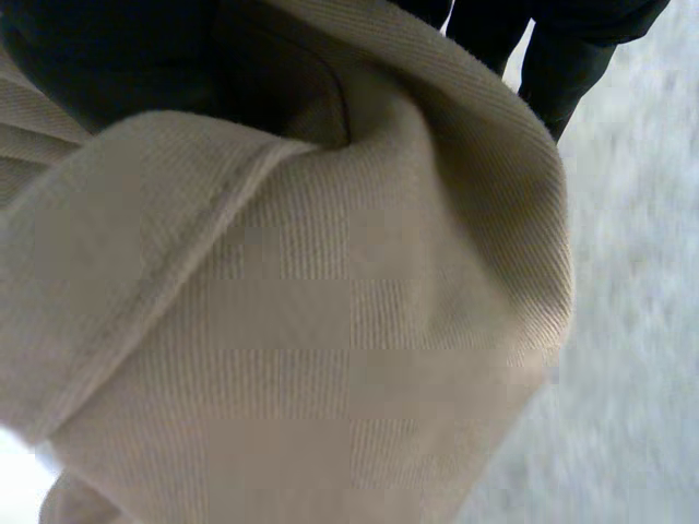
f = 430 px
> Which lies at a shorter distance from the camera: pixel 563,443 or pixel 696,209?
pixel 563,443
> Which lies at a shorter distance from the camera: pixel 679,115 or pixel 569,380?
pixel 569,380
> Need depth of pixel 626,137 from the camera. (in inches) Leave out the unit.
21.7
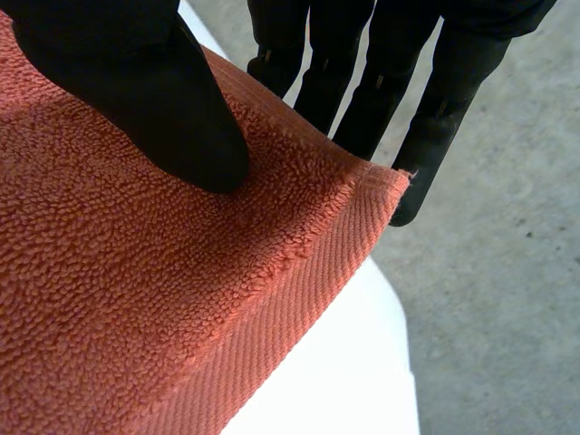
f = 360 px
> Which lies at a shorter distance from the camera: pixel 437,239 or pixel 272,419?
pixel 272,419
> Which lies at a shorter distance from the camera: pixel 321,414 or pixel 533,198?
pixel 321,414
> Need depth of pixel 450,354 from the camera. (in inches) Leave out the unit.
23.1
